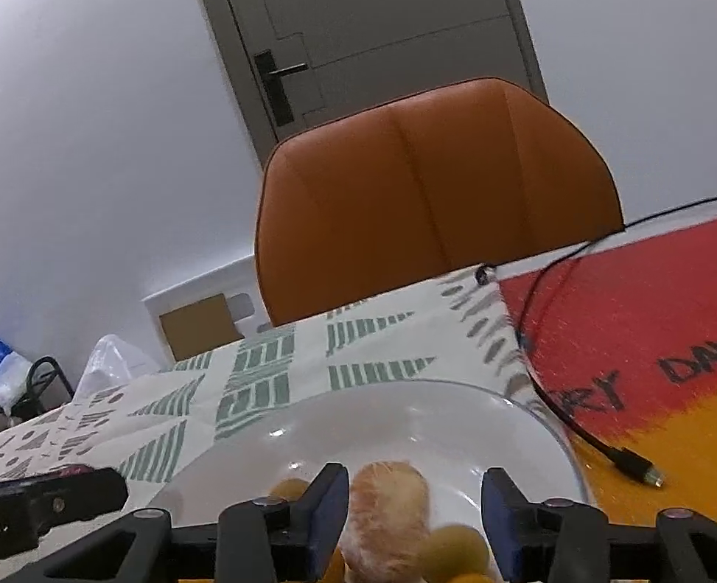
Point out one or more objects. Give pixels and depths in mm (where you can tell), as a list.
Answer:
- black cable [632, 463]
- peeled orange segment [390, 522]: 214 mm

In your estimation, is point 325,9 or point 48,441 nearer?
point 48,441

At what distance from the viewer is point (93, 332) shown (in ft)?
5.957

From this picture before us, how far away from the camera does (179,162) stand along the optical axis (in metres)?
1.638

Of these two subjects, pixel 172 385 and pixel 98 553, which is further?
pixel 172 385

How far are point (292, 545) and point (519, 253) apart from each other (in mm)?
689

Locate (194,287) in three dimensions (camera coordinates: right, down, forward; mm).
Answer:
(-532, -19, 1732)

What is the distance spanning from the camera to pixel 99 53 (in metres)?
1.508

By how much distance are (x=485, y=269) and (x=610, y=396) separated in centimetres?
18.7

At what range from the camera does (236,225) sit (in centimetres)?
170.7

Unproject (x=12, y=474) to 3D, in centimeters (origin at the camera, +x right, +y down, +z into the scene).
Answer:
(-33.9, 16.4, 43.3)

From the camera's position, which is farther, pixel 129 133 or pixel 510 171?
pixel 129 133

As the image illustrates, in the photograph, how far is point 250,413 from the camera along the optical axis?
1.216 ft

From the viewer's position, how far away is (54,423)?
50.5 centimetres

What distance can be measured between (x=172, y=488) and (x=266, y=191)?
0.510 m

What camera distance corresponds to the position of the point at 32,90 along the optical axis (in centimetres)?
152.9

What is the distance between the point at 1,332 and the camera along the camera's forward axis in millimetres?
1809

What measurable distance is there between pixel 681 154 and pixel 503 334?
34.51 inches
